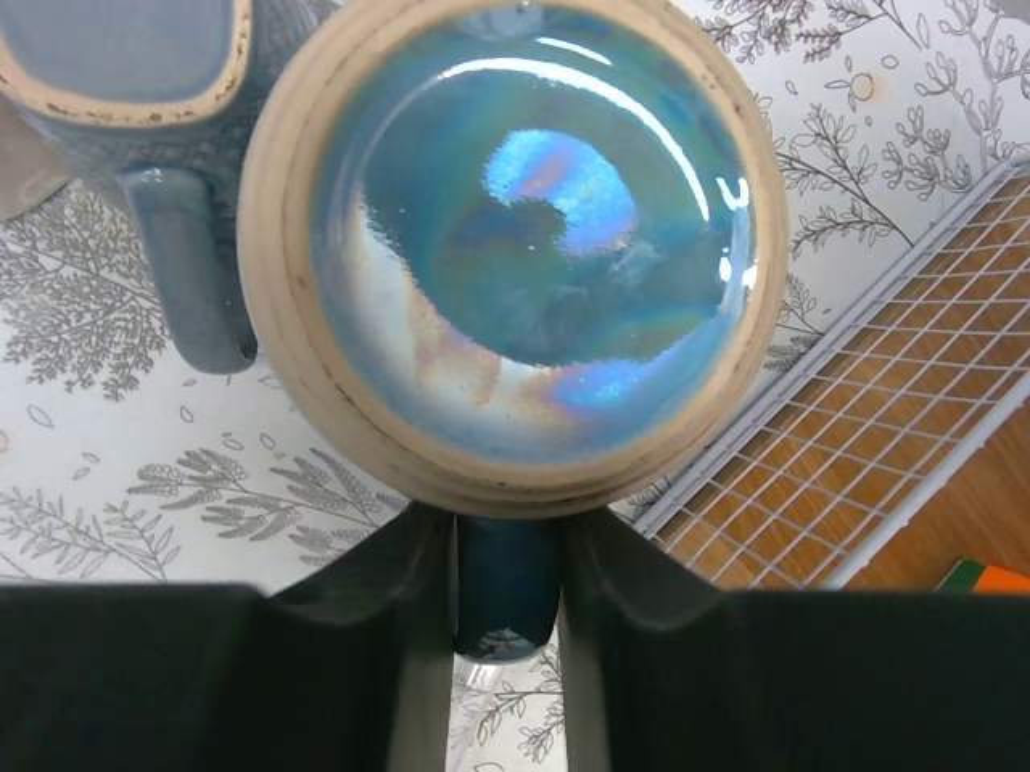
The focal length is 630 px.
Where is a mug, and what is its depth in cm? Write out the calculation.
Location: (512, 224)
Edge pixels: (306, 414), (760, 118)
Size in pixels = sqrt((760 - 306)^2 + (414 - 118)^2) = 542 px
Real size: about 7.9 cm
Distance = focal length * real size / size in pixels = 630 * 7.9 / 542 = 9.2 cm
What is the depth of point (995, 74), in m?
0.23
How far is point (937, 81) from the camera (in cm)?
22.5
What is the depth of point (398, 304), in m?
0.09
